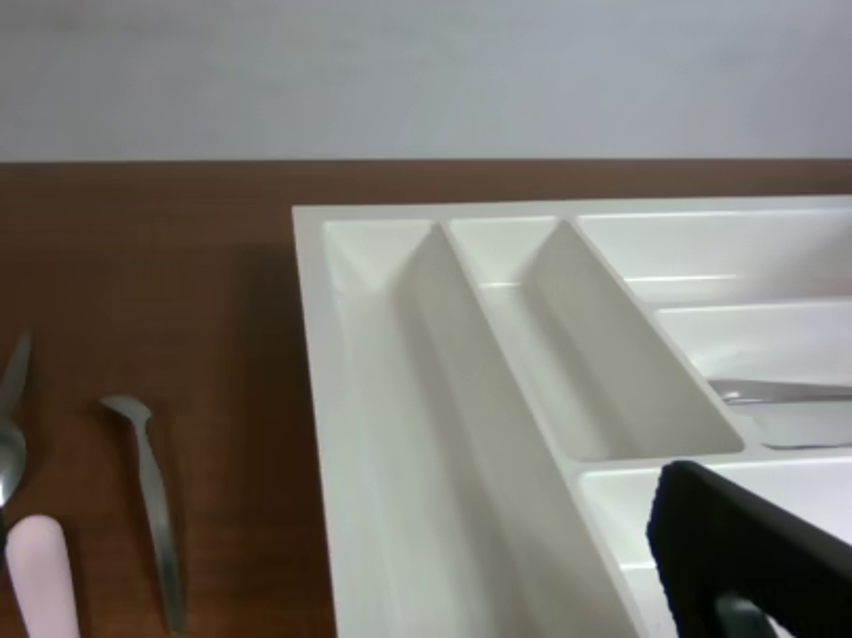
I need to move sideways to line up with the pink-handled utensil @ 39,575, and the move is 0.113 m left.
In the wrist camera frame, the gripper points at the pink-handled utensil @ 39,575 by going down.
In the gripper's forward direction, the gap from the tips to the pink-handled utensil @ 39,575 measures 0.113 m.
